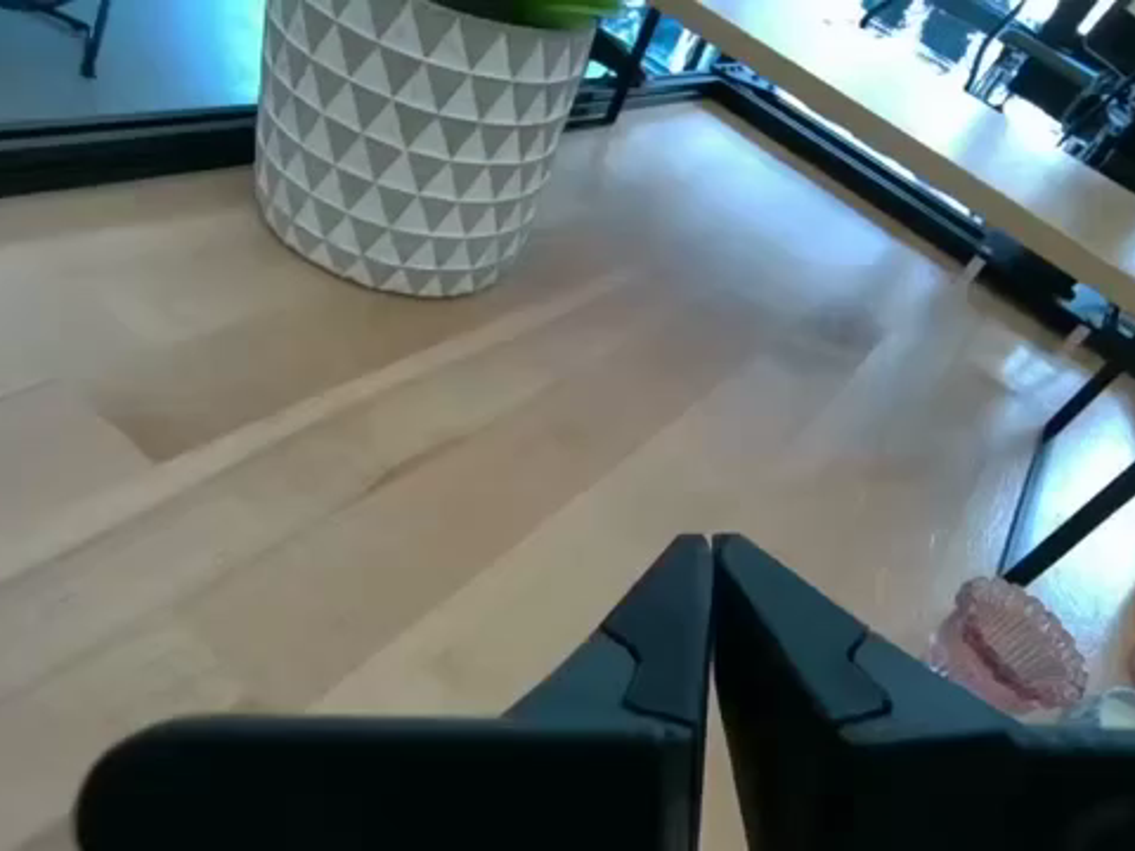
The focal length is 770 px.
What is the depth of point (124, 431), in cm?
24.4
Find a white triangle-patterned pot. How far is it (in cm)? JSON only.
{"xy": [419, 131], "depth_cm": 29.2}
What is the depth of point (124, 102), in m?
1.82
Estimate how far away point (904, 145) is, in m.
0.32
